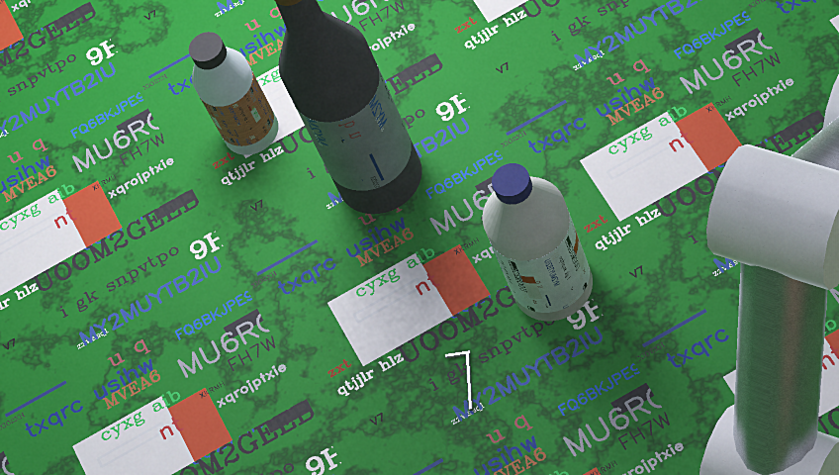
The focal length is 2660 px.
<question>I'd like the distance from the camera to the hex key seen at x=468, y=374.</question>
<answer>2.19 m.</answer>
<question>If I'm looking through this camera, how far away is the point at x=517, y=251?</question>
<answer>2.11 m.</answer>
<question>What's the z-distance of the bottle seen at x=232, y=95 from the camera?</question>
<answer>2.28 m.</answer>
